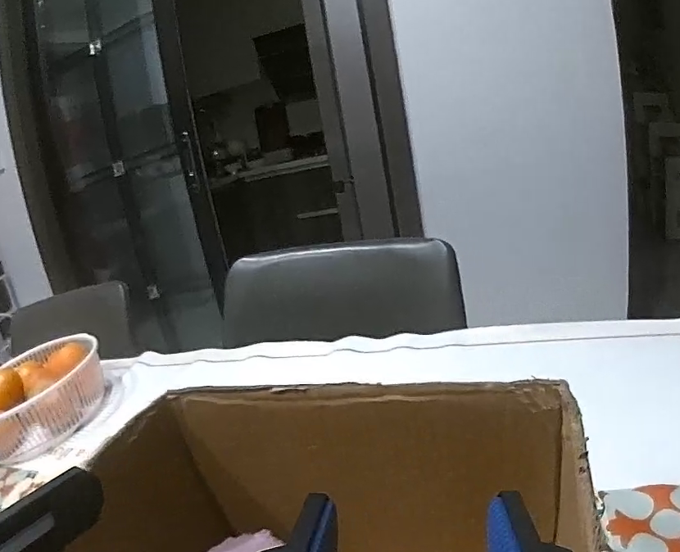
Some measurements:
the point at <511, 275> distance to camera - 1.4 m
Distance (the point at <511, 275>, the point at <138, 197>) - 1.3 m
range to the point at <138, 197> - 1.8 m
